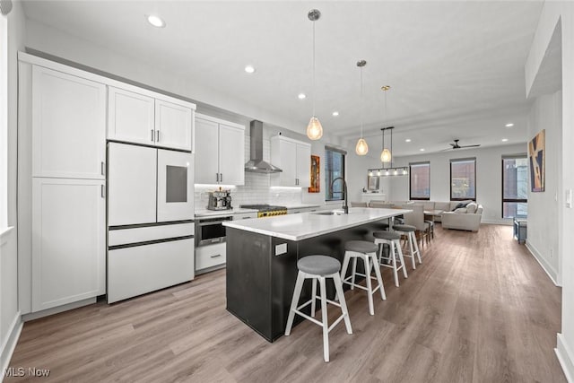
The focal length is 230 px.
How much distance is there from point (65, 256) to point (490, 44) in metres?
5.04

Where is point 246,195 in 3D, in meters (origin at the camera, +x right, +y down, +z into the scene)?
(-0.84, 0.07, 4.70)

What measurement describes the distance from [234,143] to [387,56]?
2.63 meters

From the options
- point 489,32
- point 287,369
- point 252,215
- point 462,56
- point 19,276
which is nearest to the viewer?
point 287,369

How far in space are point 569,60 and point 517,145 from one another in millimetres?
8988

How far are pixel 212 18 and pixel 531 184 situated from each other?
5.72 metres

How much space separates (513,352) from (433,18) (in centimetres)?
293

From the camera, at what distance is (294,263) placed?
2045 mm

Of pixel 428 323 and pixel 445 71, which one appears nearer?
pixel 428 323

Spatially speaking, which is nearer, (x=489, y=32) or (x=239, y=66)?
(x=489, y=32)

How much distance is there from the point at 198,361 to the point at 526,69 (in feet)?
16.3

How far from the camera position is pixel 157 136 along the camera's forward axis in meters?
2.81

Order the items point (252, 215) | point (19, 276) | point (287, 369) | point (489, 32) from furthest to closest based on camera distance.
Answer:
point (252, 215) → point (489, 32) → point (19, 276) → point (287, 369)

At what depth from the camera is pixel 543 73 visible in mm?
2451

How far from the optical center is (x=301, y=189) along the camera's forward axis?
5.99 m

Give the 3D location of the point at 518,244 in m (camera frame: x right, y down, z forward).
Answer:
(5.21, 1.19, 5.16)

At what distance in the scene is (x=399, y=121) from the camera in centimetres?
548

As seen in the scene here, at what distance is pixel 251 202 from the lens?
15.8ft

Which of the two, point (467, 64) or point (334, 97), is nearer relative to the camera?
point (467, 64)

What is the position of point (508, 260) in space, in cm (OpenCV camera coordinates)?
(386, 120, 400)

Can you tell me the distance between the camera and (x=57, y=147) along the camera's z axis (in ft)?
7.23

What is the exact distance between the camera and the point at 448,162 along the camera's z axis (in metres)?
9.36

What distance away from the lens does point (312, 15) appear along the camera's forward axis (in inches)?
85.7
